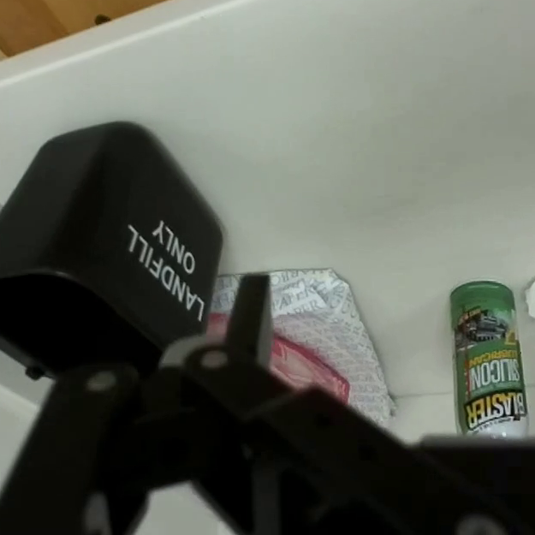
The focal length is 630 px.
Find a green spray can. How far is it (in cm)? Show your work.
Pixel: (488, 337)
Edge pixels: (454, 361), (521, 357)
Size in the image = sqrt((521 - 454)**2 + (361 - 357)**2) = 67 px
Real size ~ 6.2 cm
Depth = focal length * real size / size in the image = 630 * 6.2 / 67 = 58.3 cm
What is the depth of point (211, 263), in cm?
54.7
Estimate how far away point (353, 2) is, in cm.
41.0
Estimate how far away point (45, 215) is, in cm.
43.8
